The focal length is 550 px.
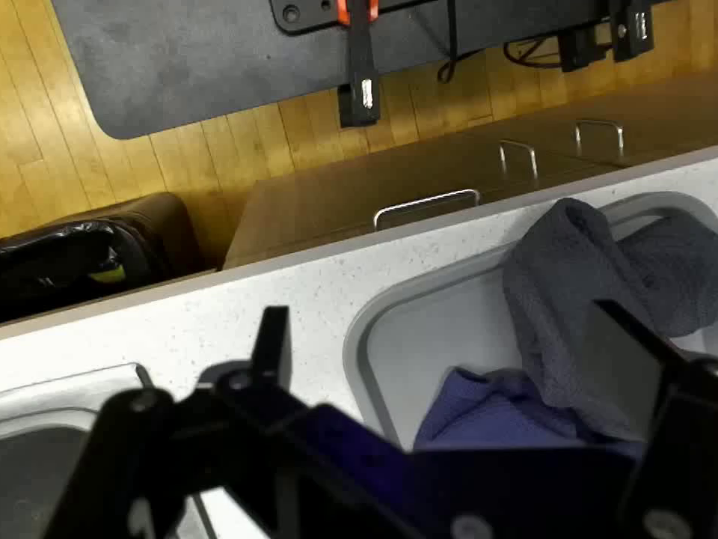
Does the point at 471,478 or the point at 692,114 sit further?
the point at 692,114

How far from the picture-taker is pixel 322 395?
441mm

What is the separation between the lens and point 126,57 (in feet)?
1.261

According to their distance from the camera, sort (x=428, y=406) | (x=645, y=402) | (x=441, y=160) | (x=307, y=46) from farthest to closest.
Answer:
(x=441, y=160) > (x=428, y=406) > (x=307, y=46) > (x=645, y=402)

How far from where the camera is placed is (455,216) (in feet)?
1.409

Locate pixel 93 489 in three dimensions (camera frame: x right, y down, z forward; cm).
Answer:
(-4.1, 3.3, 8.2)

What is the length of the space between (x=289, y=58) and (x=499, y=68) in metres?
0.946

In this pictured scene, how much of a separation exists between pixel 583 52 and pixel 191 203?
96.9 centimetres

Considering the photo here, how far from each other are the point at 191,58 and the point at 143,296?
182 mm

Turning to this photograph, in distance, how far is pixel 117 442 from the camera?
93 mm

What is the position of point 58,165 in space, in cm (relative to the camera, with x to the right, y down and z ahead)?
(-66.5, -23.0, 117.9)

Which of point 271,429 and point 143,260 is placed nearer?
point 271,429

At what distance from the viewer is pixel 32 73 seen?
1.117m

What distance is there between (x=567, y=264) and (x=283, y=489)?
12.68 inches

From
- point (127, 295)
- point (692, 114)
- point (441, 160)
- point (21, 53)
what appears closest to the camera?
point (127, 295)

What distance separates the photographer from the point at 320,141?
1.231 m

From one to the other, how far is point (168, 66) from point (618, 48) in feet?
1.097

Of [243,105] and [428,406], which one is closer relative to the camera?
[243,105]

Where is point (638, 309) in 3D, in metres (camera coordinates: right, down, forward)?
(0.189, 0.027, 0.380)

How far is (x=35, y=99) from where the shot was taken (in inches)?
44.59

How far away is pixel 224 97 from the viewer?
402 mm

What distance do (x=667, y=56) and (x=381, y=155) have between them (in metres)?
0.693

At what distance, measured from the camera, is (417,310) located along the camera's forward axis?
0.427 m
